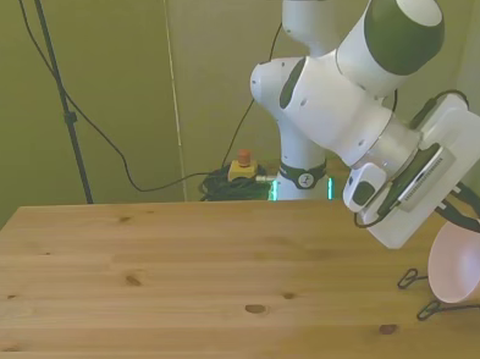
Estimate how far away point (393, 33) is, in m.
0.540
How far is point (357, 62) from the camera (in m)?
0.594
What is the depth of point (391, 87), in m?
0.610
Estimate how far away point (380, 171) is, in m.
0.599
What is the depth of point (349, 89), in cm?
58.6
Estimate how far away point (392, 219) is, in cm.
63.8
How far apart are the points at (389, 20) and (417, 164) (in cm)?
17.3
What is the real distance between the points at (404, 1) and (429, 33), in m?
0.045
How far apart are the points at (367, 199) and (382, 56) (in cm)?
17.2
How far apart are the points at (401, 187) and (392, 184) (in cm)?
1.3
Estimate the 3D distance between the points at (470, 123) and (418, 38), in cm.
12.8
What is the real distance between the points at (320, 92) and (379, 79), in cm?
8.0
